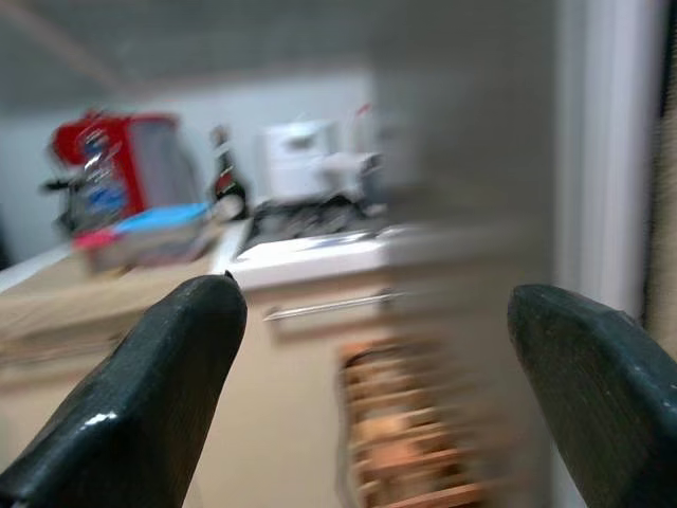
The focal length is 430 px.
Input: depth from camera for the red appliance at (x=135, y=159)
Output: roughly 86.7cm
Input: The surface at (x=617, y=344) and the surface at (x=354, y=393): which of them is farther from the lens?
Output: the surface at (x=354, y=393)
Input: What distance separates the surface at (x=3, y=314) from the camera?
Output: roughly 63.4cm
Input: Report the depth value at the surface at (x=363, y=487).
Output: roughly 52.1cm
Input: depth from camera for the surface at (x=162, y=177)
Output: roughly 93.6cm
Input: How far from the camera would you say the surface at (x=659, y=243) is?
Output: roughly 21.2cm
